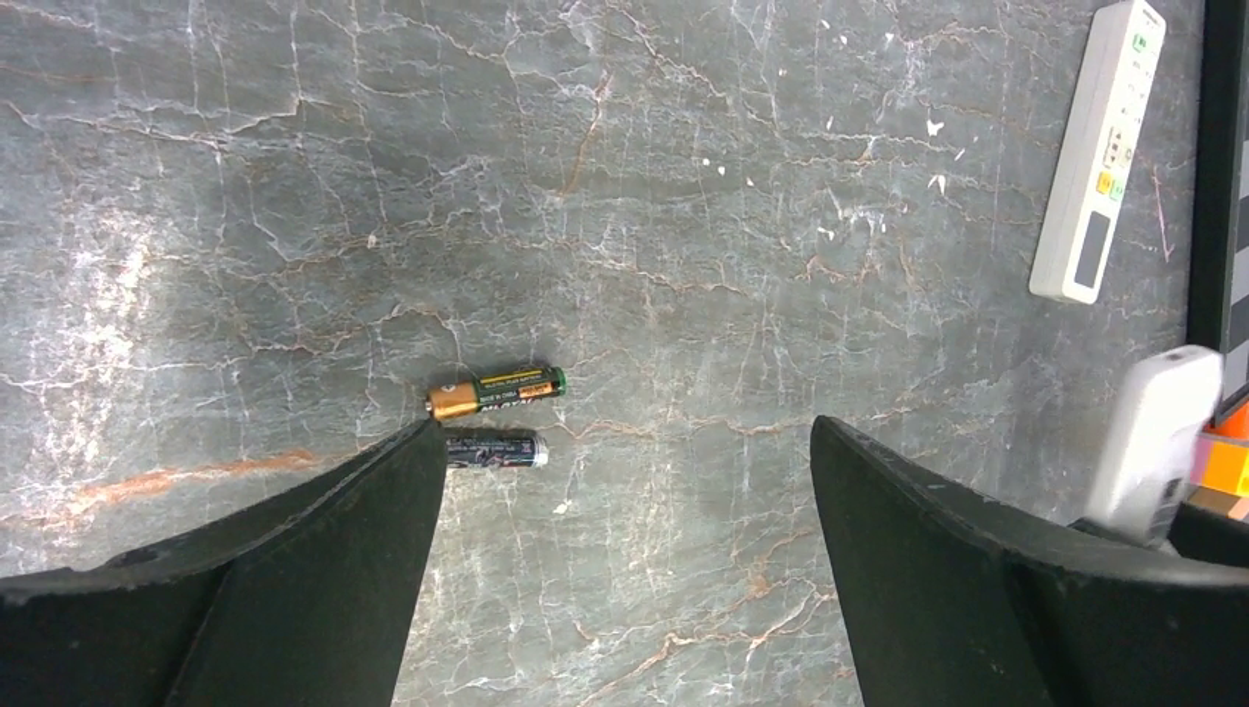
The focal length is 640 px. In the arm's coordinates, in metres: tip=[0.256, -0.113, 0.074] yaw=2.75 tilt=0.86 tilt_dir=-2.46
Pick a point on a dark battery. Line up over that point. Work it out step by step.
Dark battery: at (475, 396)
Spot straight below the gripper: (538, 391)
Offset right in the picture ~ -0.020 m
Offset up in the picture ~ 0.001 m
Picture right, in the arm's axes = (cos(yaw), sin(yaw)) = (cos(2.75), sin(2.75)) = (-0.924, 0.382)
Picture up, in the arm's axes = (-sin(yaw), cos(yaw)) = (-0.382, -0.924)
Move = offset right * picture right + offset up * picture up = -0.020 * (-0.924, 0.382) + 0.001 * (-0.382, -0.924) = (0.018, -0.009) m
Target = tip + move = (0.256, -0.113) + (0.018, -0.009) = (0.274, -0.122) m
Length of the move = sqrt(0.018**2 + (-0.009)**2) = 0.02012 m
Lined up to begin with (within 0.02 m)? 0.02012 >= 0.02, so no
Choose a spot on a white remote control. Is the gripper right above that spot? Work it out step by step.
White remote control: at (1130, 28)
Spot straight below the gripper: (538, 391)
Offset right in the picture ~ 0.307 m
Offset up in the picture ~ 0.152 m
Picture right, in the arm's axes = (cos(yaw), sin(yaw)) = (cos(2.75), sin(2.75)) = (-0.924, 0.382)
Picture up, in the arm's axes = (-sin(yaw), cos(yaw)) = (-0.382, -0.924)
Move = offset right * picture right + offset up * picture up = 0.307 * (-0.924, 0.382) + 0.152 * (-0.382, -0.924) = (-0.342, -0.023) m
Target = tip + move = (0.256, -0.113) + (-0.342, -0.023) = (-0.086, -0.136) m
Length of the move = sqrt((-0.342)**2 + (-0.023)**2) = 0.343 m
Lined up (within 0.02 m)? 0.343 >= 0.02, so no
